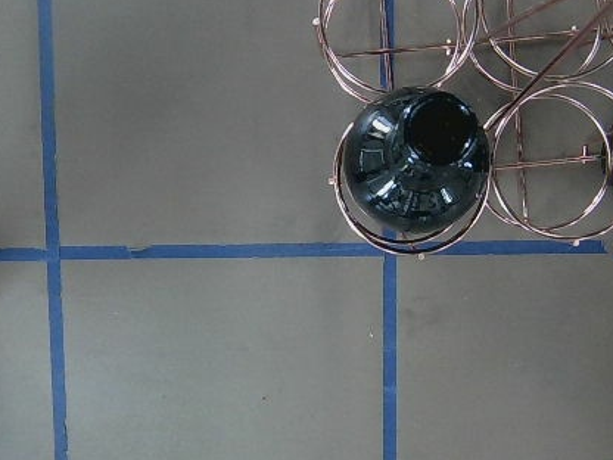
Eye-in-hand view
the point at (x=90, y=117) depth estimate:
50.0 cm
the point at (x=301, y=367) z distance from camera:
50.3 cm
the point at (x=90, y=117) to the point at (x=246, y=409) dist:
24.1 cm
depth at the point at (x=246, y=409):
51.0 cm
range the point at (x=566, y=89) to the point at (x=579, y=412):
23.5 cm
distance from camera to the point at (x=566, y=89):
47.0 cm
